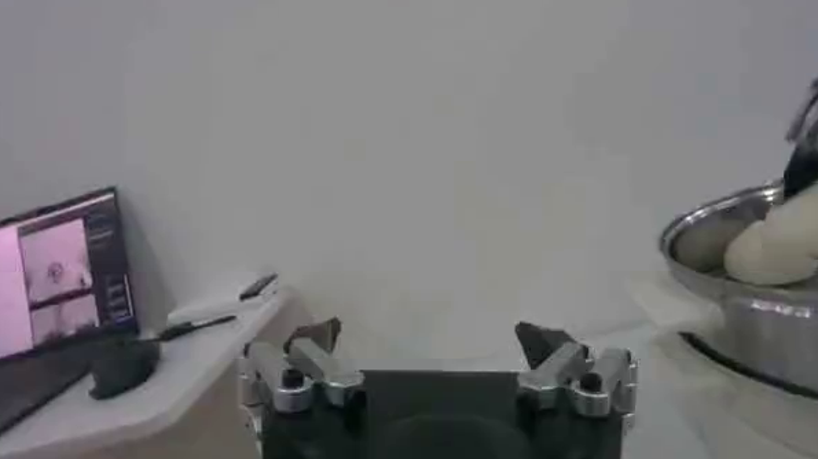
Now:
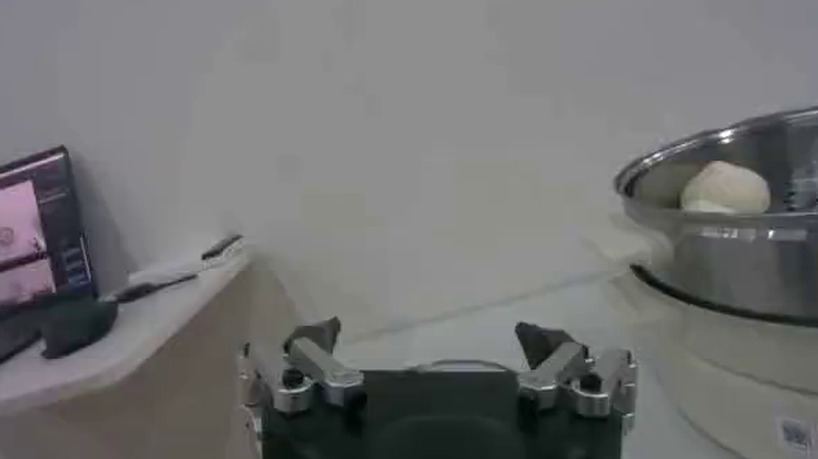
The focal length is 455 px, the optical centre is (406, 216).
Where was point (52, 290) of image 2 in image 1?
[96, 325]
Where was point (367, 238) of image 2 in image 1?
[401, 281]
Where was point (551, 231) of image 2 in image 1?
[586, 278]
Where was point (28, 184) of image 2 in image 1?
[78, 222]
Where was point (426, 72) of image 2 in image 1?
[463, 120]
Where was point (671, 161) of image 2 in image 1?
[714, 218]
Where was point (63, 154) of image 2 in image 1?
[113, 194]
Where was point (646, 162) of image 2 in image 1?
[688, 220]
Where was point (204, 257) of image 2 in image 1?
[242, 298]
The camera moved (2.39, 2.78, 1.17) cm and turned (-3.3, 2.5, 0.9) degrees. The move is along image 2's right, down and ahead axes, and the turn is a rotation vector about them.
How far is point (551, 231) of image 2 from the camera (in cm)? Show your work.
Same point in image 1: (586, 278)
Lens distortion: small
With the camera's turn undone = (586, 278) rotated by (3.3, -2.5, -0.9) degrees = (563, 248)
Parallax in y = 248 - 231 = 17 px
Pixels from centre = 248 - 216 = 32 px
Depth = (focal length * move down - pixels from centre * move ahead) / parallax = (455 * 2.78 - 32 * 1.17) / 17 = (1264.9 - 37.44) / 17 = 1227.46 / 17 = 72.2 cm
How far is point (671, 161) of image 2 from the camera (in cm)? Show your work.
Same point in image 1: (714, 218)
Lens distortion: small
With the camera's turn undone = (714, 218) rotated by (3.3, -2.5, -0.9) degrees = (686, 188)
Parallax in y = 188 - 161 = 27 px
Pixels from centre = 188 - 216 = -28 px
Depth = (focal length * move down - pixels from centre * move ahead) / parallax = (455 * 2.78 - (-28) * 1.17) / 27 = (1264.9 - (-32.76)) / 27 = 1297.66 / 27 = 48.1 cm
